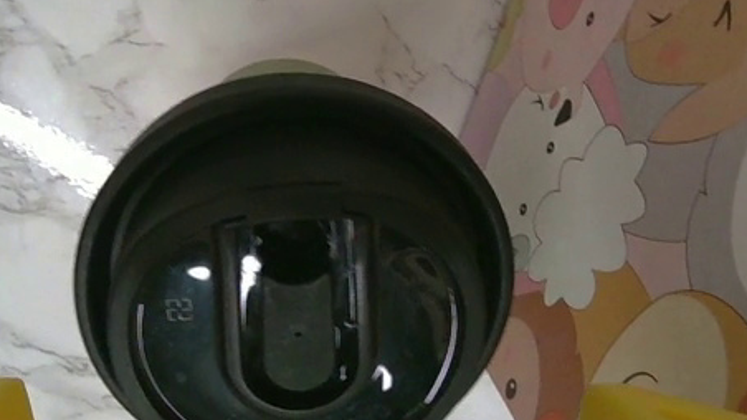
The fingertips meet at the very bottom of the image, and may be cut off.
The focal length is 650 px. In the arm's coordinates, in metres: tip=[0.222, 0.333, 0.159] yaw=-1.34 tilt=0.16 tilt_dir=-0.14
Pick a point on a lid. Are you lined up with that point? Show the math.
Lid: at (294, 276)
Spot straight below the gripper: (299, 325)
Error right in the image: about -0.001 m
Error up in the image: about 0.009 m
Image right, in the arm's axes = (cos(yaw), sin(yaw)) = (cos(-1.34), sin(-1.34)) = (0.229, -0.973)
Image up, in the arm's axes = (-sin(yaw), cos(yaw)) = (0.973, 0.229)
Move = error right * image right + error up * image up = -0.001 * (0.229, -0.973) + 0.009 * (0.973, 0.229) = (0.009, 0.003) m
Target = tip + move = (0.222, 0.333) + (0.009, 0.003) = (0.231, 0.336) m
Length of the move = sqrt(0.009^2 + 0.003^2) = 0.009 m
Lined up (within 0.02 m)? 0.009 < 0.02, so yes
